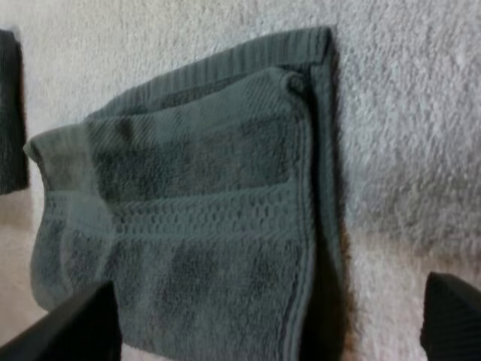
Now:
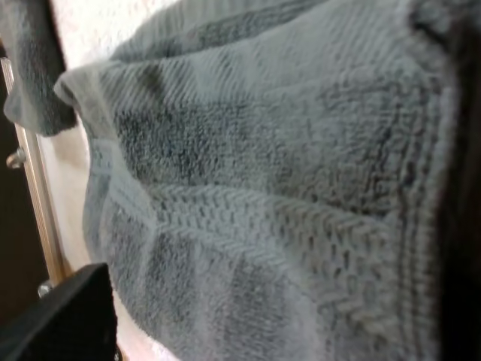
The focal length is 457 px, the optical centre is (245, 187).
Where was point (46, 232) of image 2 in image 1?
out of view
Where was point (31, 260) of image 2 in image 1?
out of view
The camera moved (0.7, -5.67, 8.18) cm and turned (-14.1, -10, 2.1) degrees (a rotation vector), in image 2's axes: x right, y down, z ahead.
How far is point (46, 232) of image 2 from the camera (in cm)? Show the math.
Same point in image 1: out of view, so can't triangulate
Estimated depth ~ 63.8 cm
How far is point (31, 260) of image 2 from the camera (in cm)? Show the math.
Same point in image 1: out of view, so can't triangulate
Estimated depth ~ 74.0 cm
